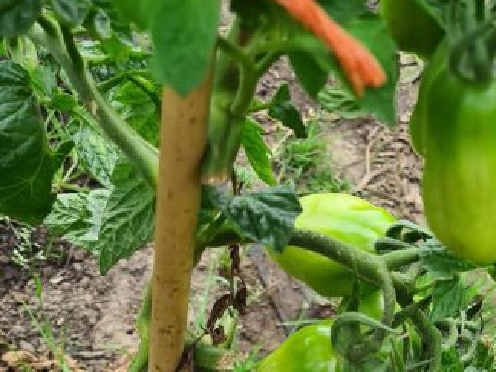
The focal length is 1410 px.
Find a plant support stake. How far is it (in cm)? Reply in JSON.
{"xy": [169, 297], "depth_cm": 56.9}
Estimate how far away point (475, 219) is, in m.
0.473
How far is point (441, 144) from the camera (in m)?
0.470
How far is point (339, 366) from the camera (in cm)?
59.2
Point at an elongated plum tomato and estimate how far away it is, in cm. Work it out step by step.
Location: (475, 164)
Edges: (472, 81), (481, 264)
Apparent size = sqrt((481 - 472)**2 + (264 - 81)**2) = 183 px
Actual size ~ 6.0 cm
Distance from the camera = focal length * actual size / apparent size = 1410 * 6.0 / 183 = 46.2 cm
